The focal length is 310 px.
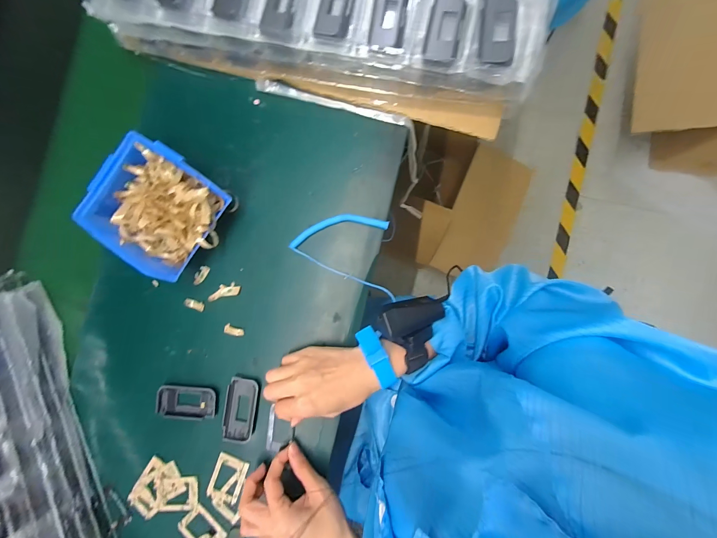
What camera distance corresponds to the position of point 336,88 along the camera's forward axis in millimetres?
389

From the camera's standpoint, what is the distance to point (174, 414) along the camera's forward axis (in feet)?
1.301

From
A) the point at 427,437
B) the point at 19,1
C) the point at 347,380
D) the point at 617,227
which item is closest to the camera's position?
the point at 427,437

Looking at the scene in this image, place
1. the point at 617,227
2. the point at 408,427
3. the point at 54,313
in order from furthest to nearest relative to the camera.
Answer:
the point at 617,227, the point at 54,313, the point at 408,427

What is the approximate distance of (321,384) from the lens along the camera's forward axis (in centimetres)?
33.1

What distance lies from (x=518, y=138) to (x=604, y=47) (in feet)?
1.279

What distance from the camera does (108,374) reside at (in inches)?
17.65

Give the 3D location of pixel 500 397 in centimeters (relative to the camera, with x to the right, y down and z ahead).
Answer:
(9.9, 8.9, 21.7)

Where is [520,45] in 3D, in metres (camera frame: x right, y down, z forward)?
(0.170, -0.236, 0.329)

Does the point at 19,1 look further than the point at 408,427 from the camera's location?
Yes

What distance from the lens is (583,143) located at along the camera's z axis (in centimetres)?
104.9

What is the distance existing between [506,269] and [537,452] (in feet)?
0.733

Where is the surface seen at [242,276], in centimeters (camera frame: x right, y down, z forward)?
(-15.0, 1.0, 40.3)

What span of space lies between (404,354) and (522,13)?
15.08 inches

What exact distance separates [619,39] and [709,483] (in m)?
1.424

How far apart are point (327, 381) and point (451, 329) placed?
14.3 cm

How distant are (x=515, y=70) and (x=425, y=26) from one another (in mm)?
106

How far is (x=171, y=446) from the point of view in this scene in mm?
401

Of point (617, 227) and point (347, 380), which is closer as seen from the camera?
point (347, 380)

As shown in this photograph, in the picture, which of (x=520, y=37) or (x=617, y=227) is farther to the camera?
(x=617, y=227)

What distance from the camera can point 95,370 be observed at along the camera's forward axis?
0.436m

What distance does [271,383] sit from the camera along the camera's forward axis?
13.75 inches

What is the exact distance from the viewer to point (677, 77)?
0.839 m
